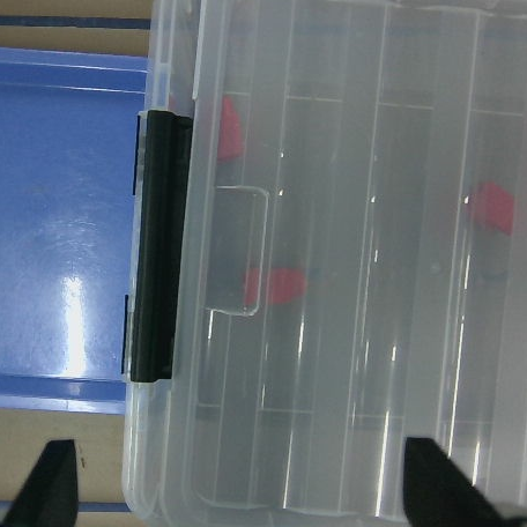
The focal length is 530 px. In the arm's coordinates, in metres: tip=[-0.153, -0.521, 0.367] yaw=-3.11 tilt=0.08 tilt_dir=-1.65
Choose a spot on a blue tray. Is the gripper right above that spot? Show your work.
Blue tray: pixel (12, 160)
Spot straight below the gripper: (211, 302)
Offset right in the image ≈ -0.192 m
Offset up in the image ≈ 0.140 m
Image right, in the arm's axes = (cos(yaw), sin(yaw)) = (cos(-3.11), sin(-3.11)) = (-1.000, -0.032)
Image up, in the arm's axes = (-sin(yaw), cos(yaw)) = (0.032, -1.000)
Move = offset right * image right + offset up * image up = -0.192 * (-1.000, -0.032) + 0.140 * (0.032, -1.000) = (0.196, -0.134) m
Goal = tip + move = (-0.153, -0.521) + (0.196, -0.134) = (0.043, -0.655) m
Length of the move = sqrt(0.196^2 + (-0.134)^2) = 0.237 m
Lined up (within 0.02 m)? 0.237 >= 0.02, so no
